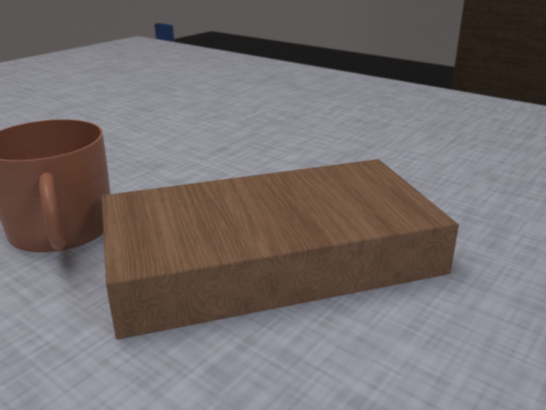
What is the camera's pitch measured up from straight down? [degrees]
62
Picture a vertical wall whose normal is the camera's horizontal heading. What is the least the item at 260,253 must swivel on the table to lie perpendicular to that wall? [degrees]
73
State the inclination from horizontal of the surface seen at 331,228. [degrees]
0
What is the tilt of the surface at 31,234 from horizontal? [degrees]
86
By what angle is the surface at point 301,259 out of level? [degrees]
90
